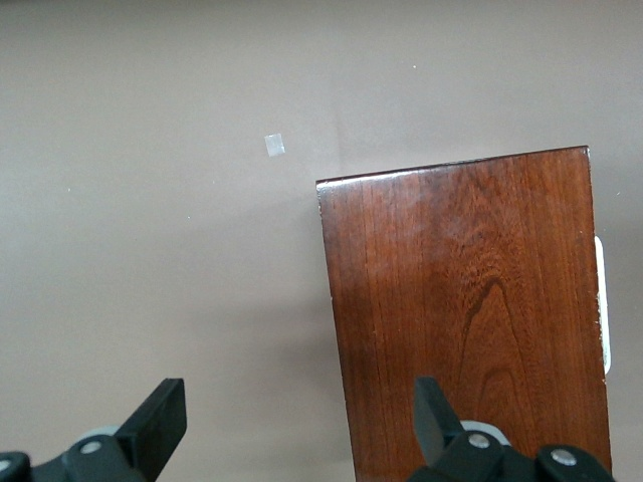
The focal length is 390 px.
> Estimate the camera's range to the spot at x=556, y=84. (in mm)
555 mm.
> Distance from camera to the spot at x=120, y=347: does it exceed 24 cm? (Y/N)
Y.
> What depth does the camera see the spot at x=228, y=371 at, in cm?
59.6 cm.
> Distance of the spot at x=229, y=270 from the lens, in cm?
58.3 cm.
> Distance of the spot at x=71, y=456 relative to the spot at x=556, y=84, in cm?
66.8 cm.
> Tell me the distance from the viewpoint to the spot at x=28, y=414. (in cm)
60.6 cm.
